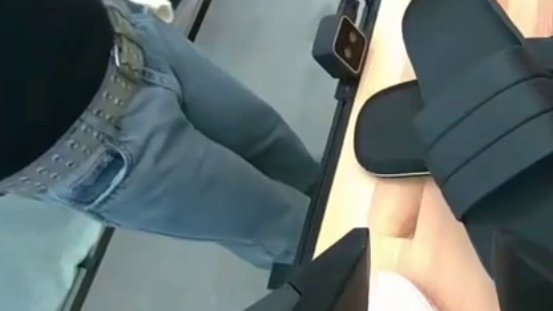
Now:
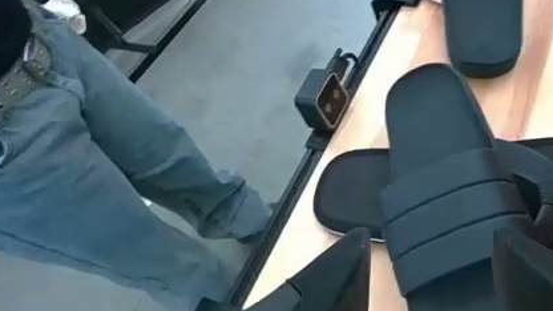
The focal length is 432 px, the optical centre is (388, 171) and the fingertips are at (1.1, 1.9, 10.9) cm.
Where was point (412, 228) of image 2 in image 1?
[453, 149]
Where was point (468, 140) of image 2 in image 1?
[495, 44]
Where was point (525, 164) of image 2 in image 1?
out of view
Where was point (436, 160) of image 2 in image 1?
[466, 74]
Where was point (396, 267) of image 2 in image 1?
[445, 193]
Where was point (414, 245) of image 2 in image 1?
[459, 165]
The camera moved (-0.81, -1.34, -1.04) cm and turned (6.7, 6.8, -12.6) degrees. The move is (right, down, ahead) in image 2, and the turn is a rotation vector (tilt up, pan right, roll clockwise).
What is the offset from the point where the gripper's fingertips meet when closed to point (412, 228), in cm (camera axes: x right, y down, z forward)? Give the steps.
Match in image 1: (453, 149)
Lens distortion: small
With the camera's turn undone = (453, 149) rotated by (-6.7, -6.8, 12.6) degrees = (399, 208)
Parallax in y = 208 - 228 = -20 px
Pixels from centre = 208 - 171 = 37 px
Depth = (focal length * move down - pixels from centre * move ahead) / parallax = (432 * (-1.34) - 37 * (-1.04)) / (-20) = (-578.88 - (-38.48)) / (-20) = -540.4 / (-20) = 27.0 cm
Right of the camera = (x - centre x) * depth / focal length = (412 - 388) * 27.0 / 432 = 1.5 cm
Down from the camera = (y - centre y) * depth / focal length = (228 - 171) * 27.0 / 432 = 3.6 cm
Offset = (right, down, depth) - fingertips = (1.5, 3.6, 27.0) - (1.1, 1.9, 10.9) = (0.4, 1.7, 16.1) cm
Between the fingers? no
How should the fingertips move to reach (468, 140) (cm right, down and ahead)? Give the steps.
Match in image 1: (495, 44)
Lens distortion: small
With the camera's turn undone = (495, 44) rotated by (-6.7, -6.8, 12.6) degrees = (459, 119)
Parallax in y = 119 - 140 = -21 px
Pixels from centre = 119 - 171 = -52 px
Depth = (focal length * move down - pixels from centre * move ahead) / parallax = (432 * (-1.34) - (-52) * (-1.04)) / (-21) = (-578.88 - 54.08) / (-21) = -632.96 / (-21) = 30.1 cm
Right of the camera = (x - centre x) * depth / focal length = (468 - 388) * 30.1 / 432 = 5.6 cm
Down from the camera = (y - centre y) * depth / focal length = (140 - 171) * 30.1 / 432 = -2.2 cm
Offset = (right, down, depth) - fingertips = (5.6, -2.2, 30.1) - (1.1, 1.9, 10.9) = (4.5, -4.1, 19.2) cm
Between the fingers? no
